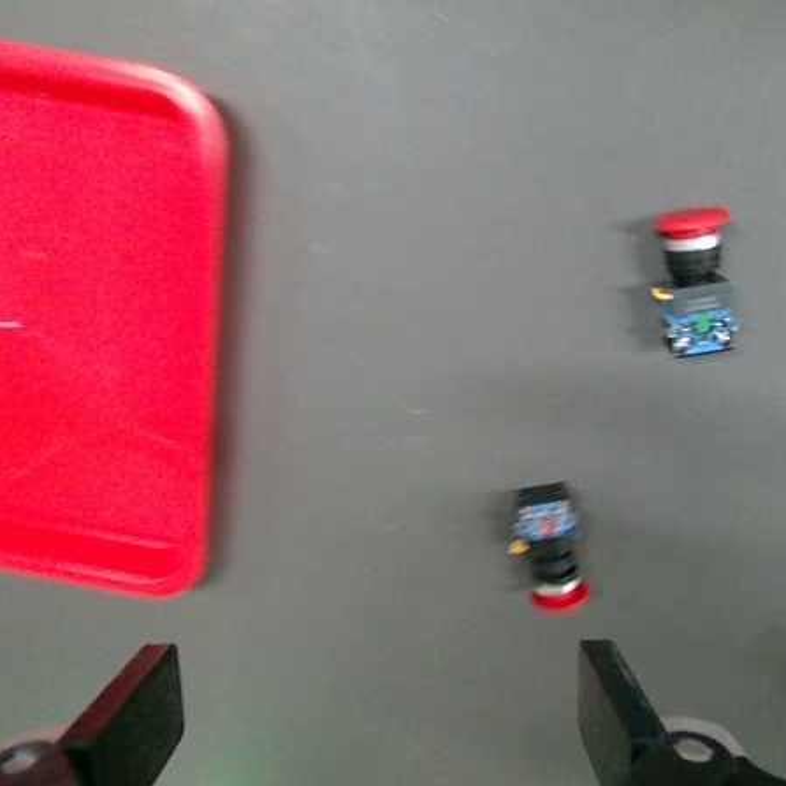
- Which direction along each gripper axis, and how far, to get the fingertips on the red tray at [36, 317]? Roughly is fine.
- 24 cm left, 11 cm up, 29 cm forward
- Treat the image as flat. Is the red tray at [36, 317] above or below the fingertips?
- above
